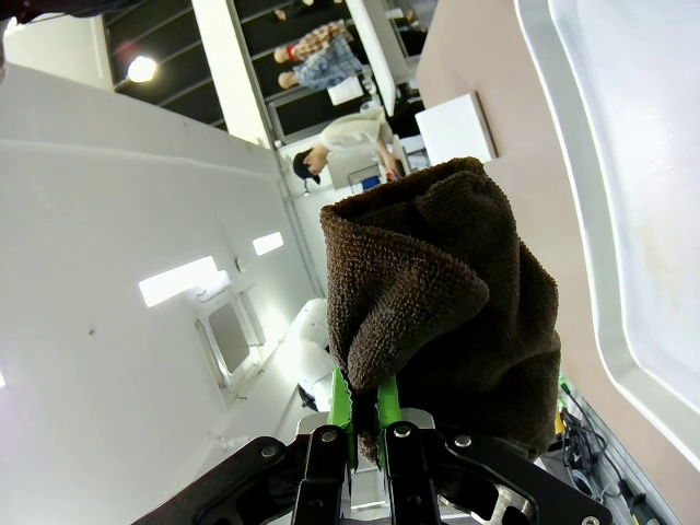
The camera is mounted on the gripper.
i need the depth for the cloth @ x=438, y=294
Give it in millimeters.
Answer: roughly 123 millimeters
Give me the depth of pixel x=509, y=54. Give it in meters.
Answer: roughly 0.371 meters
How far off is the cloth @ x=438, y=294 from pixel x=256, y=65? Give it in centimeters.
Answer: roughly 610.6 centimeters
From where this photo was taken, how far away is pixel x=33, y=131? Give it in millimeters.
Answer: roughly 1628 millimeters
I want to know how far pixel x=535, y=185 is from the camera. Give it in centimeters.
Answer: roughly 44.8 centimeters
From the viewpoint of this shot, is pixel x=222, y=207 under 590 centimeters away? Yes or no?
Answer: yes
